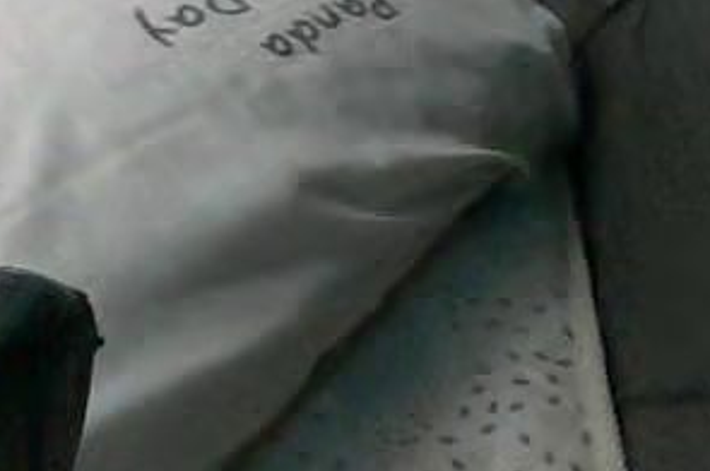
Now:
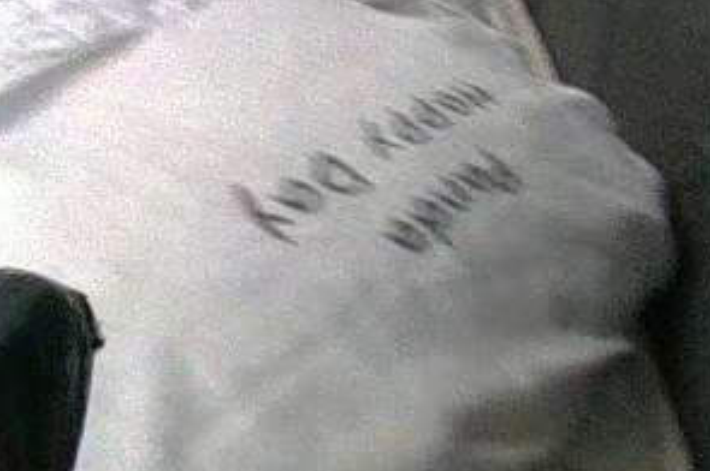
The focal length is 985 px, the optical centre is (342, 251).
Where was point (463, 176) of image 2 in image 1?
[340, 4]
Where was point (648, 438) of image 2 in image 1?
[553, 255]
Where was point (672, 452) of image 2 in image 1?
[574, 265]
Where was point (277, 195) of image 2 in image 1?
[166, 14]
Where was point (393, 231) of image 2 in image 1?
[266, 41]
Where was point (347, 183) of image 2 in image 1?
[230, 7]
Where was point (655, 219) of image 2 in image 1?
[542, 52]
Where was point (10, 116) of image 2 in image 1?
out of view
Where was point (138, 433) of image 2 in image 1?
[23, 168]
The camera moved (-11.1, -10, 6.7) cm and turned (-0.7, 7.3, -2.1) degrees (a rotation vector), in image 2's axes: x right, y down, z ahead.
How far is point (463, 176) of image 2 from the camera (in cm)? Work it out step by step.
In image 1: (340, 4)
Lens distortion: small
Without the rotation = (340, 4) rotated by (0.7, -7.3, 2.1) degrees = (223, -13)
Disparity in x = 223 - 463 = -240 px
Pixels from centre = 223 - 342 = -119 px
Depth = (focal length * move right - pixels from centre * move ahead) / disparity = (985 * (-11.1) - (-119) * 6.7) / (-240) = (-10933.5 - (-797.3)) / (-240) = -10136.2 / (-240) = 42.2 cm
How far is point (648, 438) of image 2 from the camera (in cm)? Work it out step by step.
In image 1: (553, 255)
Lens distortion: small
Without the rotation = (553, 255) rotated by (0.7, -7.3, 2.1) degrees = (425, 248)
Disparity in x = 425 - 648 = -223 px
Pixels from centre = 425 - 342 = 83 px
Depth = (focal length * move right - pixels from centre * move ahead) / disparity = (985 * (-11.1) - 83 * 6.7) / (-223) = (-10933.5 - 556.1) / (-223) = -11489.6 / (-223) = 51.5 cm
